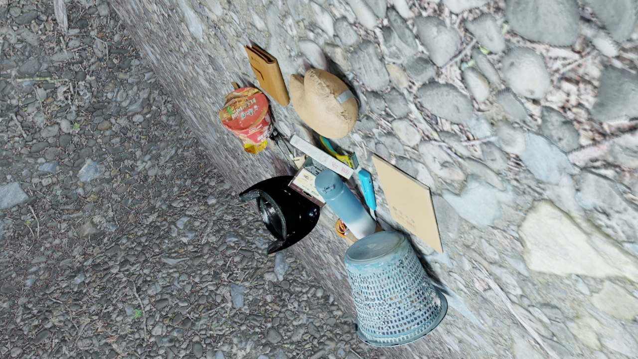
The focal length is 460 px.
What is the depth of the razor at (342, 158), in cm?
101.4
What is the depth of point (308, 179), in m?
1.143
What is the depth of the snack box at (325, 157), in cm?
106.7
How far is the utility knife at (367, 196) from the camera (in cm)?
104.9
